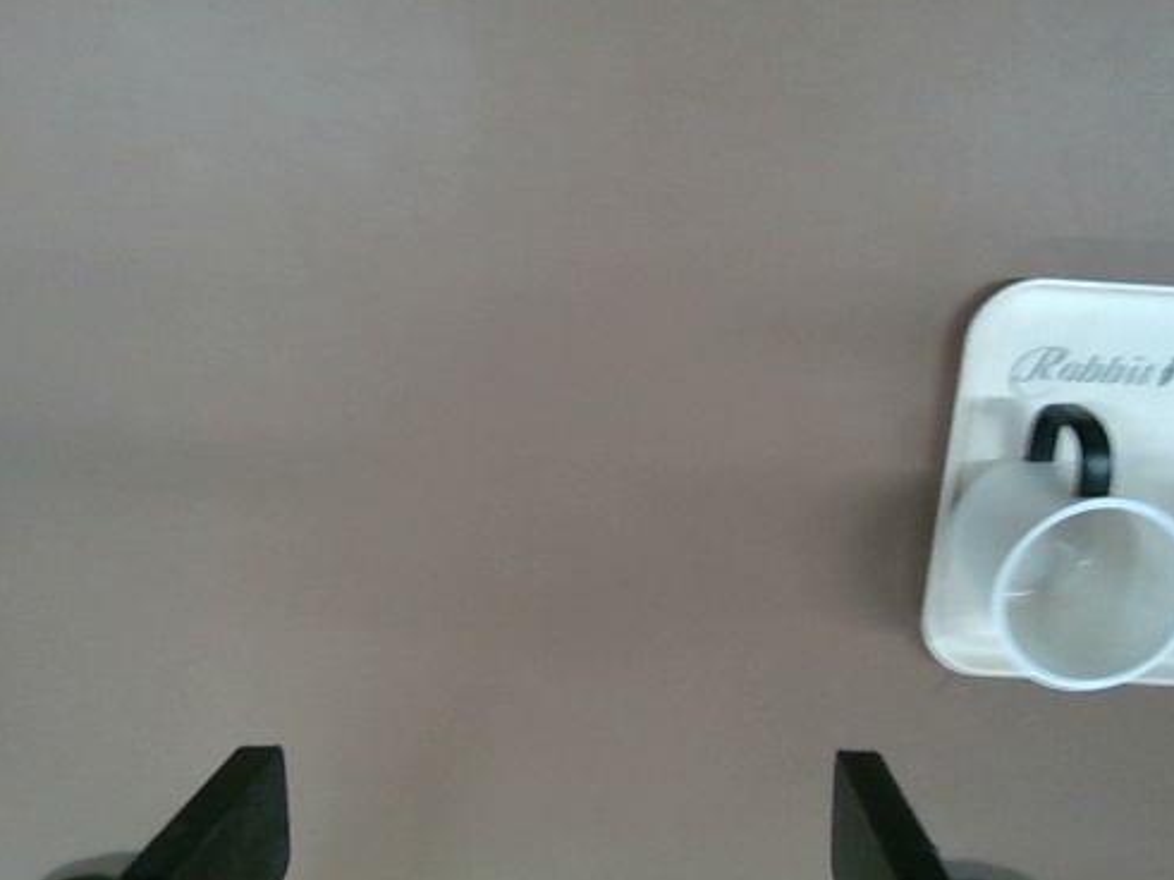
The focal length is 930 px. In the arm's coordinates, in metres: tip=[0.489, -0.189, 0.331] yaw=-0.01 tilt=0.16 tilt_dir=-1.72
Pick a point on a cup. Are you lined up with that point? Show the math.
Cup: at (1084, 572)
Where the gripper would land: (611, 410)
Gap right in the image ≈ 0.259 m
Gap up in the image ≈ -0.093 m
Image right, in the arm's axes = (cos(yaw), sin(yaw)) = (cos(-0.01), sin(-0.01)) = (1.000, -0.010)
Image up, in the arm's axes = (-sin(yaw), cos(yaw)) = (0.010, 1.000)
Move = gap right × image right + gap up × image up = 0.259 × (1.000, -0.010) + (-0.093) × (0.010, 1.000) = (0.258, -0.096) m
Goal = tip + move = (0.489, -0.189) + (0.258, -0.096) = (0.747, -0.285) m
Distance to move = √(0.258² + (-0.096)²) = 0.275 m
Lined up (within 0.02 m)? 0.275 ≥ 0.02, so no
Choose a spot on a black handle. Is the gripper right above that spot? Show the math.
Black handle: at (1096, 465)
Where the gripper would land: (611, 410)
Gap right in the image ≈ 0.222 m
Gap up in the image ≈ -0.012 m
Image right, in the arm's axes = (cos(yaw), sin(yaw)) = (cos(-0.01), sin(-0.01)) = (1.000, -0.010)
Image up, in the arm's axes = (-sin(yaw), cos(yaw)) = (0.010, 1.000)
Move = gap right × image right + gap up × image up = 0.222 × (1.000, -0.010) + (-0.012) × (0.010, 1.000) = (0.222, -0.014) m
Goal = tip + move = (0.489, -0.189) + (0.222, -0.014) = (0.711, -0.203) m
Distance to move = √(0.222² + (-0.014)²) = 0.222 m
Lined up (within 0.02 m)? 0.222 ≥ 0.02, so no
